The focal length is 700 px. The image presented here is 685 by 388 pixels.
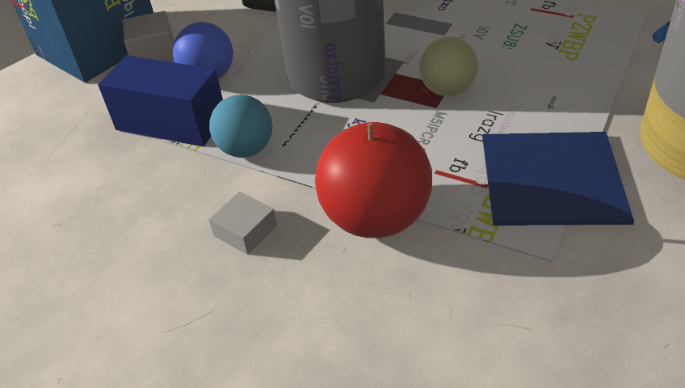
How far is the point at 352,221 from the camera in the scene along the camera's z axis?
0.370m

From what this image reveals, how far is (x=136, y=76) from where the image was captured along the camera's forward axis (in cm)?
46.4

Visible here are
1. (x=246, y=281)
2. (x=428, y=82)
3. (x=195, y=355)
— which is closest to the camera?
(x=195, y=355)

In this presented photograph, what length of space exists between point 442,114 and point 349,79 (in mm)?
67

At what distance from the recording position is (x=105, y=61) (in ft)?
1.767

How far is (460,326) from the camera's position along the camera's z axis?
13.98 inches

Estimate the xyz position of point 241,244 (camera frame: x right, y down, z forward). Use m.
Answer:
(-0.057, 0.028, 0.397)

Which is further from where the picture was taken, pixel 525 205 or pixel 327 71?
pixel 327 71

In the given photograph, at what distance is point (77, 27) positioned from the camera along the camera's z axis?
20.00 inches

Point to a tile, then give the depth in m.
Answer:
(554,179), 0.418 m

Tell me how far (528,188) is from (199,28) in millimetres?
251

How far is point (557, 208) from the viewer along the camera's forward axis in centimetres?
40.2

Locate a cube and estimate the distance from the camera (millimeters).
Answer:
(149, 36), 512 millimeters

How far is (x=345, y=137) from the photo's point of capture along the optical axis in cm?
37.5

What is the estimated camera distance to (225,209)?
0.406m

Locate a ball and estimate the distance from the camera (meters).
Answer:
(448, 66), 0.457 meters

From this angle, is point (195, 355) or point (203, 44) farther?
point (203, 44)

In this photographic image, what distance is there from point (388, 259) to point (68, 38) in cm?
29.2

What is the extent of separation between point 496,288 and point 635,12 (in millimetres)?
293

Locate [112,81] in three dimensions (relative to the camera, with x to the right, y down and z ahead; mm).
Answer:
(-151, -74, 462)
